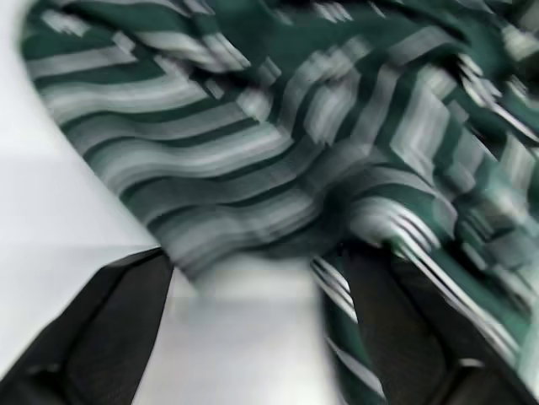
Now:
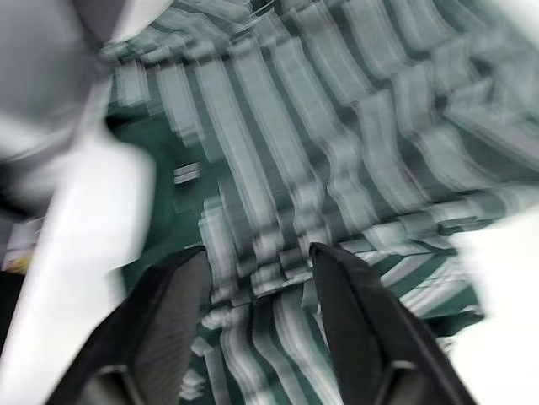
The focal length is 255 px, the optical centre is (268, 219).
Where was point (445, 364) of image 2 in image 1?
on the gripper
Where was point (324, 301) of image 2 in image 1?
on the gripper
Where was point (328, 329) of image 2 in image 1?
on the gripper
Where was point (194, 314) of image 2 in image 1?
on the gripper
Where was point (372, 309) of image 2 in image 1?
on the gripper
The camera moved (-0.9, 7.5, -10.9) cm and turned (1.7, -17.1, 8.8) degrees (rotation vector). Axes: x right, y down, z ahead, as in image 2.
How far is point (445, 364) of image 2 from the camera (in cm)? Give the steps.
In image 1: it moves with the camera, so can't triangulate
Depth by eye ≈ 5.5 cm
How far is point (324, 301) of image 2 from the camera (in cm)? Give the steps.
In image 1: it moves with the camera, so can't triangulate
Depth by eye ≈ 8.7 cm
